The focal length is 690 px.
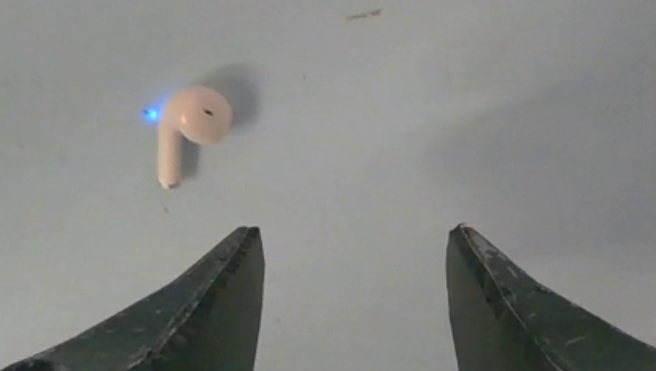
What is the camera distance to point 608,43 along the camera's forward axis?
0.216 meters

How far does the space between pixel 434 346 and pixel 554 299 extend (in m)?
0.150

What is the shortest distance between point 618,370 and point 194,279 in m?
0.064

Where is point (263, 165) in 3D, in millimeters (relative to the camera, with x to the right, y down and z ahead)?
(-19, -6, 205)

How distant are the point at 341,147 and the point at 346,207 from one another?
0.020m

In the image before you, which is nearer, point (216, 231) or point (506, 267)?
point (506, 267)

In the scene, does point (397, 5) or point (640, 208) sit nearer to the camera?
point (397, 5)

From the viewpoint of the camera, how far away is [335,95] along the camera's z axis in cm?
20.2

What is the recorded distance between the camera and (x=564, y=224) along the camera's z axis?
239mm

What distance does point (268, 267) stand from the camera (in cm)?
21.9

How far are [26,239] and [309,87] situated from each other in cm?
9.1

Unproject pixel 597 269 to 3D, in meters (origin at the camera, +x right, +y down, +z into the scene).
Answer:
(0.099, 0.031, 0.250)

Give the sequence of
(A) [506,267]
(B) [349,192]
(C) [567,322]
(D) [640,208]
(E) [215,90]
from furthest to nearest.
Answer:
1. (D) [640,208]
2. (B) [349,192]
3. (E) [215,90]
4. (A) [506,267]
5. (C) [567,322]

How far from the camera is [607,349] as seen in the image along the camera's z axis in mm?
80

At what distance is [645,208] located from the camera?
9.64 inches

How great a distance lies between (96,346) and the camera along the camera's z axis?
0.272 feet

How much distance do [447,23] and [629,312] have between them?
5.53 inches

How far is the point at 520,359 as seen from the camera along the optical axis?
0.080 m

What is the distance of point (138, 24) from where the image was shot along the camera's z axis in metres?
0.182

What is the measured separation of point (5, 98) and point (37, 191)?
27 millimetres

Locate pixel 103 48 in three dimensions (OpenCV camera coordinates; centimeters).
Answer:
(-5.9, -3.6, 18.3)

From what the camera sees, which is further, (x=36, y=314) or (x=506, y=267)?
(x=36, y=314)

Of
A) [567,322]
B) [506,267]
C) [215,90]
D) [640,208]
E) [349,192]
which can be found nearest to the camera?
[567,322]
